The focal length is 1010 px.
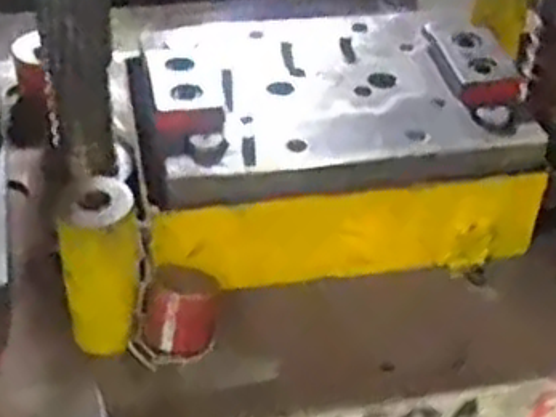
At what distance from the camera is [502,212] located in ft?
1.993

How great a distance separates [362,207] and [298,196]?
3.8 cm

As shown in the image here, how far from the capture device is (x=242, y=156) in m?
0.556

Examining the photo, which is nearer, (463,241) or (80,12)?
(80,12)

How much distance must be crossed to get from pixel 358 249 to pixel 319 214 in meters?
0.036

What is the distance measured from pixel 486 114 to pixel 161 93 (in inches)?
7.58

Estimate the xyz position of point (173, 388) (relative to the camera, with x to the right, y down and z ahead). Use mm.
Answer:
(-57, 99, 551)

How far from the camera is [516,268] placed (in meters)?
0.627

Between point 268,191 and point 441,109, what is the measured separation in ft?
0.391

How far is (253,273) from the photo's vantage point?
1.934ft

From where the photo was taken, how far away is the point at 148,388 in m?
0.555

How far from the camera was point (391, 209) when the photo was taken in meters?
0.580

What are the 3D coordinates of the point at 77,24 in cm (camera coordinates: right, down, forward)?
(-10.8, -9.9, 54.3)

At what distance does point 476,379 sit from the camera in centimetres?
56.1

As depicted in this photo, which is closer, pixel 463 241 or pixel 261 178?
pixel 261 178

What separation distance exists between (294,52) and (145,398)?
237 mm

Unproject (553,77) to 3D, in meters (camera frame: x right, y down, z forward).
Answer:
(0.176, -0.084, 0.649)

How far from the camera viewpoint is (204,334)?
0.554m

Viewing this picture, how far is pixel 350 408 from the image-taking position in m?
0.545

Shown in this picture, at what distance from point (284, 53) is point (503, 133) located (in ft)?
0.484
